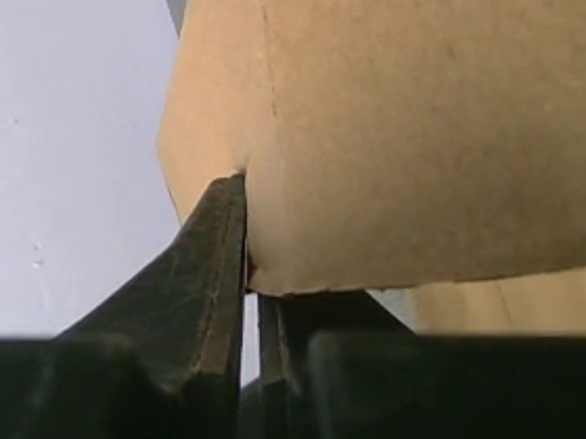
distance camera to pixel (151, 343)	8.2 cm
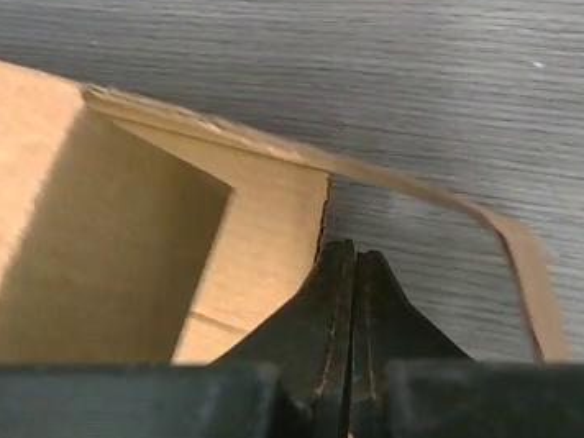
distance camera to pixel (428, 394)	3.4 cm
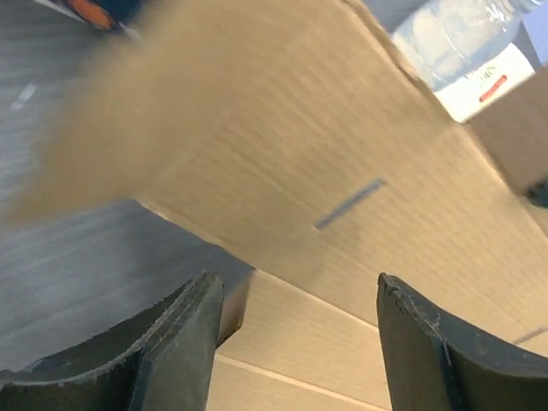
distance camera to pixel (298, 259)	16.3 cm
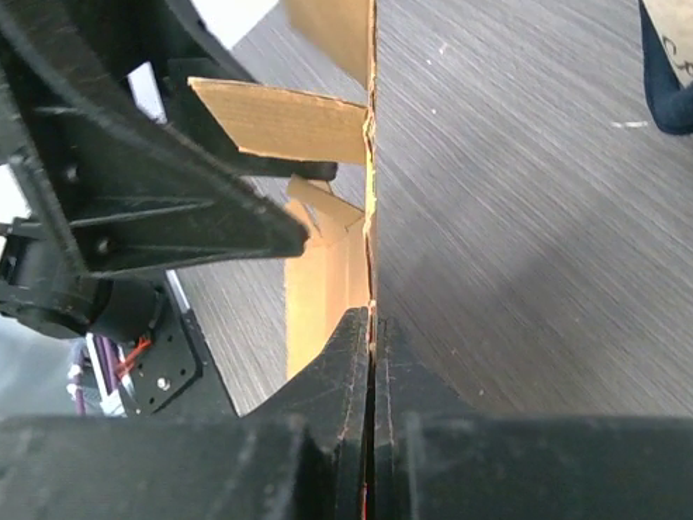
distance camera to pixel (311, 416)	8.0 cm
